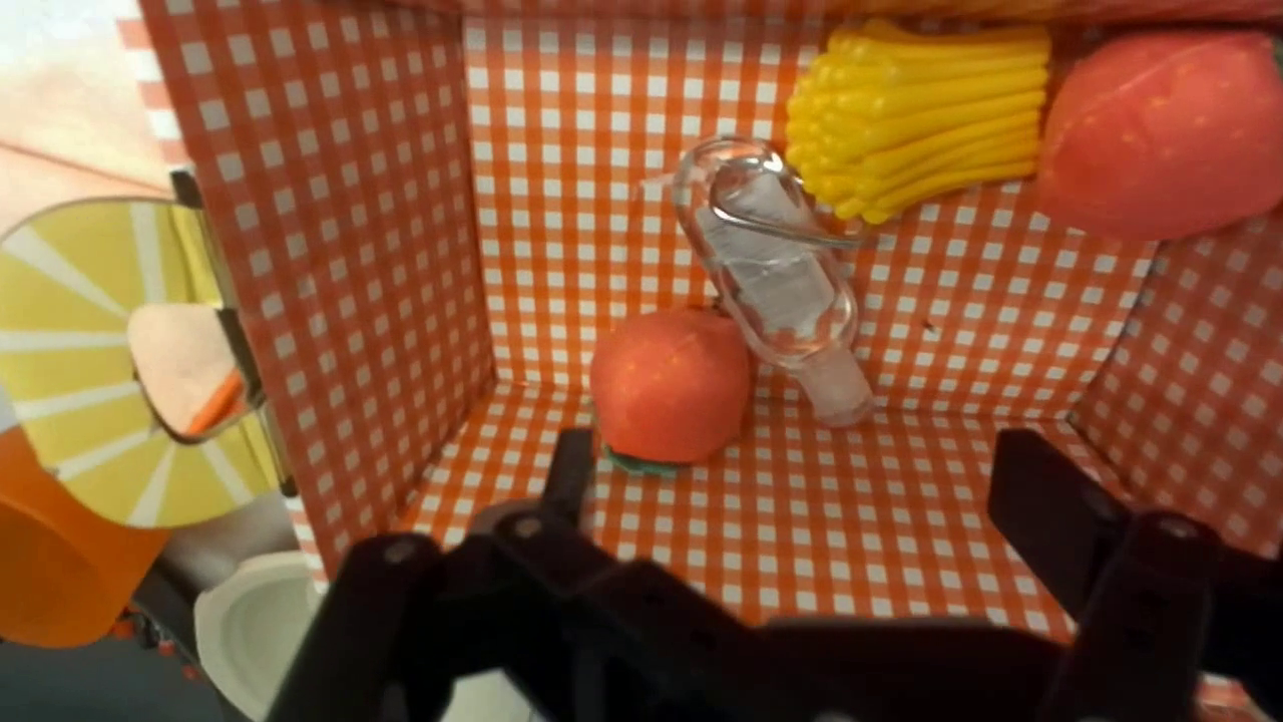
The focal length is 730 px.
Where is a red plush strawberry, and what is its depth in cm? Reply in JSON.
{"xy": [1160, 166], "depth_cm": 16.4}
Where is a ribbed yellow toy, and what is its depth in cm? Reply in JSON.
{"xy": [915, 106], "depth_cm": 18.6}
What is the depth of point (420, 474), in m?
0.242
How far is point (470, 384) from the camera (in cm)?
26.5
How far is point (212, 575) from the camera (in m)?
0.351
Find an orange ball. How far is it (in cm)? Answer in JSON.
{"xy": [670, 377], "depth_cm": 21.4}
